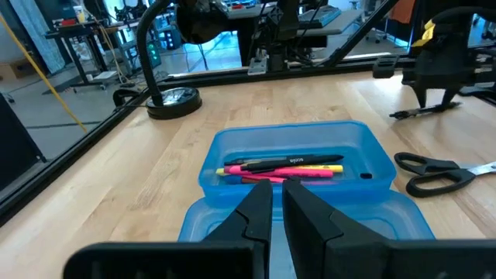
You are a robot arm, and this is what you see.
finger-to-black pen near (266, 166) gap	0.215 m
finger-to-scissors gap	0.285 m
